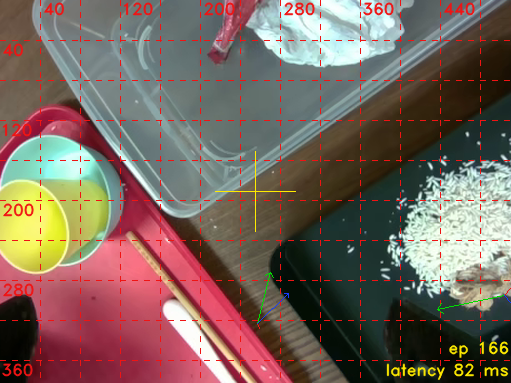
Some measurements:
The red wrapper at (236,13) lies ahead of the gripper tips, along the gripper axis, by 0.24 metres.
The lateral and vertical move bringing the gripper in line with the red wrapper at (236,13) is 0.02 metres right and 0.07 metres up.
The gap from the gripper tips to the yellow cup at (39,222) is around 0.26 metres.
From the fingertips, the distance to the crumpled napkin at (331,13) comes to 0.25 metres.
